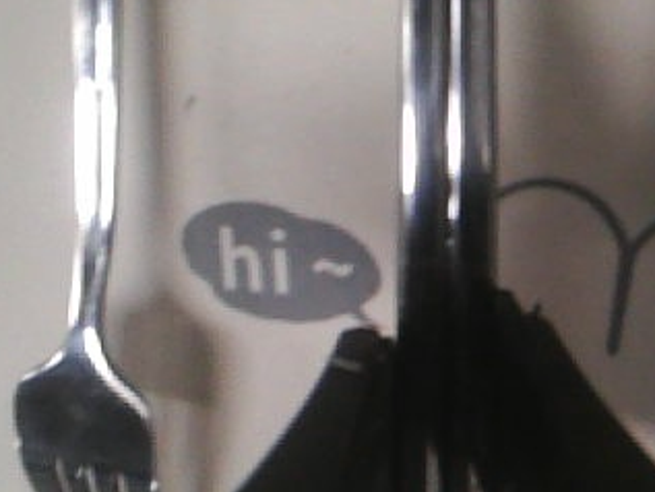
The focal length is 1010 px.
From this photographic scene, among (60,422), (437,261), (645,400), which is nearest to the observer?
(437,261)

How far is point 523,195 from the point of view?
139 mm

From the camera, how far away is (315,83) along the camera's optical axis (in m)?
0.145

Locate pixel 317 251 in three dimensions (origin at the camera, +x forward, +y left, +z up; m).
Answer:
(0.154, 0.001, -0.001)

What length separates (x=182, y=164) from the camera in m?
0.158

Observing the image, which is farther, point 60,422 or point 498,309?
point 60,422

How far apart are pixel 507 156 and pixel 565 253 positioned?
0.016 metres

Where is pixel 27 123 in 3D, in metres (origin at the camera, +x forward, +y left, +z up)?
(0.165, 0.047, 0.020)

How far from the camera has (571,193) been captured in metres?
0.136

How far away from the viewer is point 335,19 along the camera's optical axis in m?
0.141

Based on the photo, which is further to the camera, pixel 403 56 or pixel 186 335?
pixel 186 335

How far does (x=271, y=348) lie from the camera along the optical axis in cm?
16.3

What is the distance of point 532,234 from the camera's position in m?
0.140

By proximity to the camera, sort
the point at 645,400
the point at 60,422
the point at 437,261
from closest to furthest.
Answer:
the point at 437,261 < the point at 645,400 < the point at 60,422

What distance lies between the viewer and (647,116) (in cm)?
12.8

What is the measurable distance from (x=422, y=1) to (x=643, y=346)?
0.059 metres

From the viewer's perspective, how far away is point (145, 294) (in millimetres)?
168

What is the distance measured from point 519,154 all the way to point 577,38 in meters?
0.018

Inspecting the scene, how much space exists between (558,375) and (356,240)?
56mm

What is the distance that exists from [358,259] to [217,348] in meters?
0.029

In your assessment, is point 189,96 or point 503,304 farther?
point 189,96

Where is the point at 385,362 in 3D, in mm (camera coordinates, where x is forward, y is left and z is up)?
(105, -6, -12)
